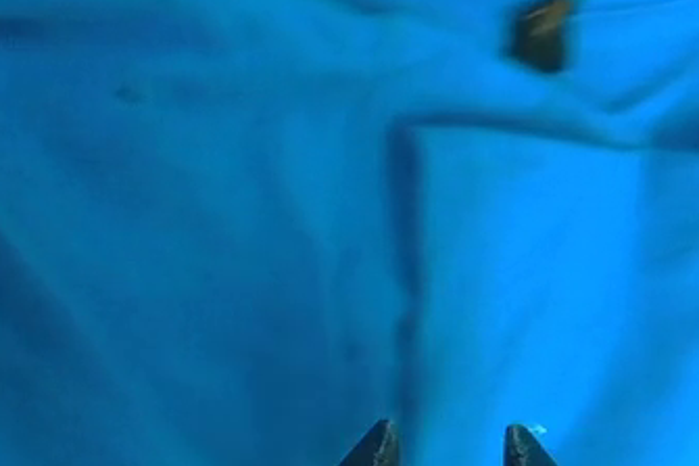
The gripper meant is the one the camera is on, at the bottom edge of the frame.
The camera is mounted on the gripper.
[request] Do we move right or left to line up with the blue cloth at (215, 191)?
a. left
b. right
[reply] a
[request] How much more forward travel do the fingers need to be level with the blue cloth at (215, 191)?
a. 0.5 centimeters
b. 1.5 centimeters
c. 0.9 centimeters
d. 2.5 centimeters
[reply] d
